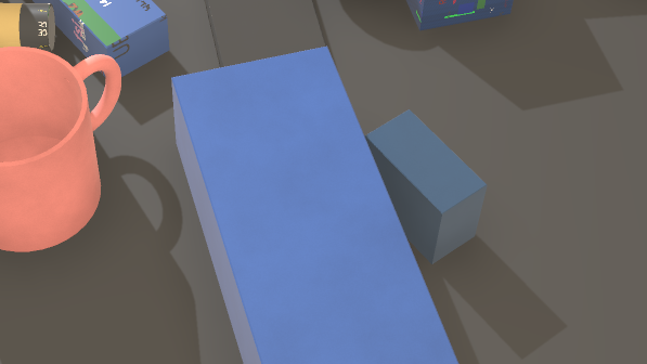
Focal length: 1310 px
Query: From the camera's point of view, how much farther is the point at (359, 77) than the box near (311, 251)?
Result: 165 millimetres
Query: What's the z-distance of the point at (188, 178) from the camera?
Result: 827 millimetres
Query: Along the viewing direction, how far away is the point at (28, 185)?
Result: 745 millimetres
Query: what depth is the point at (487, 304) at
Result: 789 millimetres
